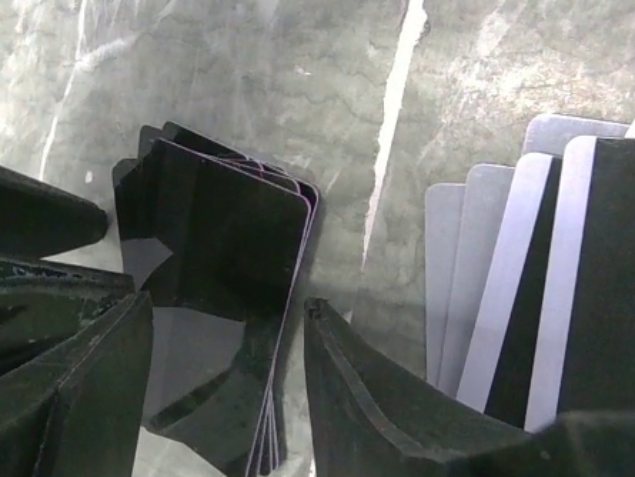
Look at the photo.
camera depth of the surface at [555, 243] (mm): 117
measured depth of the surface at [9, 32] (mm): 206
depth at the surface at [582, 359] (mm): 118
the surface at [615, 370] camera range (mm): 115
